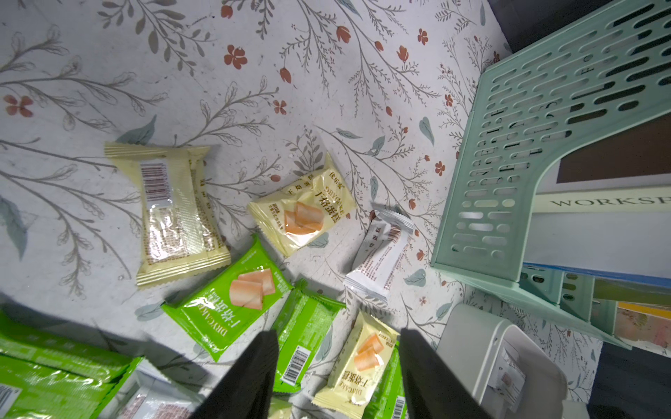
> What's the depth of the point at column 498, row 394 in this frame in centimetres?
31.7 cm
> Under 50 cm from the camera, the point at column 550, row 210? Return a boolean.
true
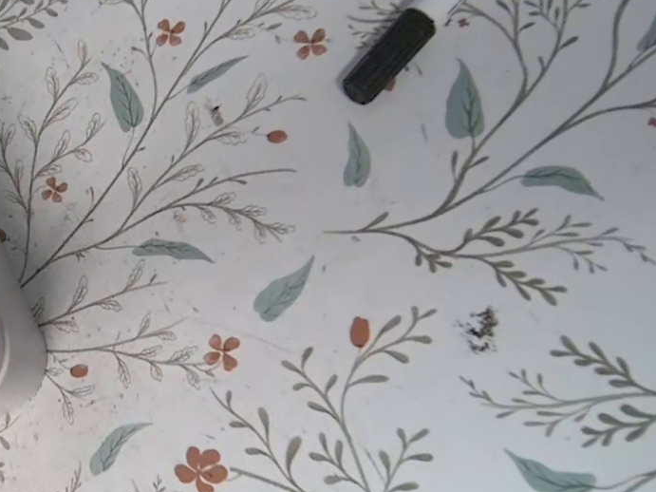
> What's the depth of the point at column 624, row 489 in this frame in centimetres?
28.6 cm
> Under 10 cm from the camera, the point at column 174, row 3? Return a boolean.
false
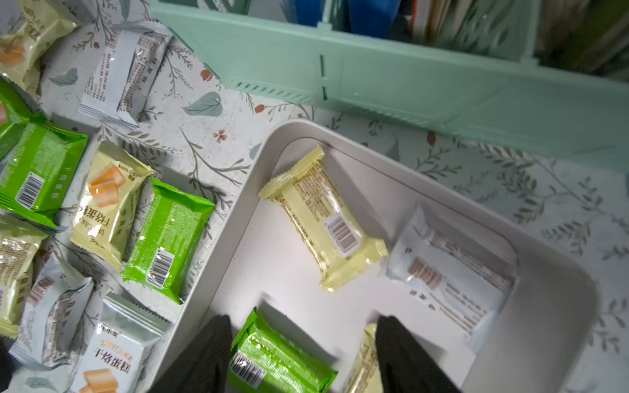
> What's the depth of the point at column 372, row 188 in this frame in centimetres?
18.8 cm
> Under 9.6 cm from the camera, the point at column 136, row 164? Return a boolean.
false
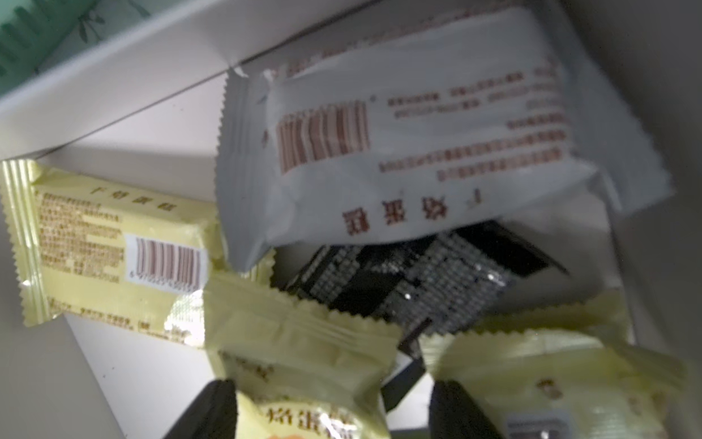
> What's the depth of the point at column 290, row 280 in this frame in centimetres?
11.3 cm
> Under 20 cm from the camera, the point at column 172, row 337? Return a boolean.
true
